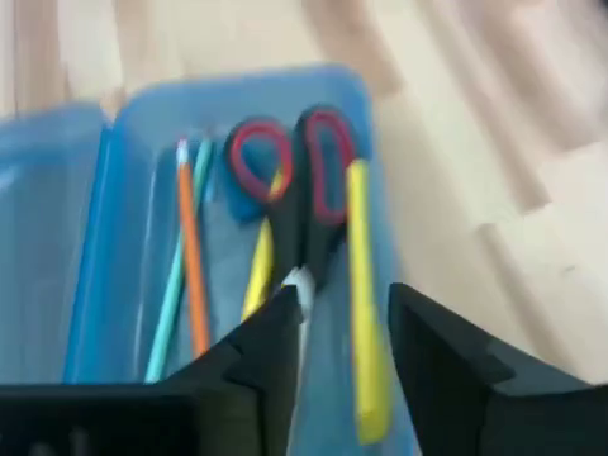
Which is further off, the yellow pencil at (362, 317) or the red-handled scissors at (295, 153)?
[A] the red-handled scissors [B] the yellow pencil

A

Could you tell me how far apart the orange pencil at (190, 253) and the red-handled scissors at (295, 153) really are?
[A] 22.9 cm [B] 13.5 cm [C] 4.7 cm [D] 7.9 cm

D

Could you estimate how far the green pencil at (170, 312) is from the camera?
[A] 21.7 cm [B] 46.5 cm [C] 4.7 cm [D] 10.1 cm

A

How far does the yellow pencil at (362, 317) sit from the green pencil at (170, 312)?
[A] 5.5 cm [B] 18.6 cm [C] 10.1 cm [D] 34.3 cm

C

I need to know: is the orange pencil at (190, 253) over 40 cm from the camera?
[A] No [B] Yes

A

